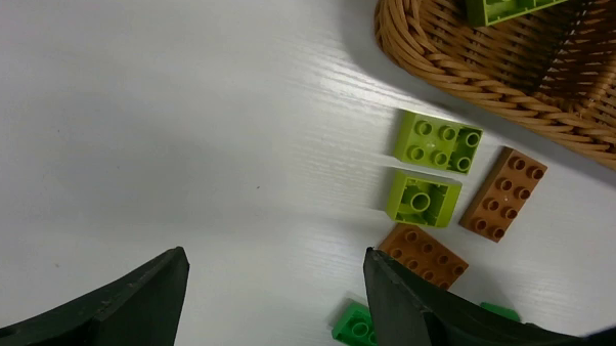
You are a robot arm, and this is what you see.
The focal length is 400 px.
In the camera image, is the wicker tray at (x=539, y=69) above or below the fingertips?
above
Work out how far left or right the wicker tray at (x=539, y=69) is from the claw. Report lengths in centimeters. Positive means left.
-16.6
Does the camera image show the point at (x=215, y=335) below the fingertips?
yes
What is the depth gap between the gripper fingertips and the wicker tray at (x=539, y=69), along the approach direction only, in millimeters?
147
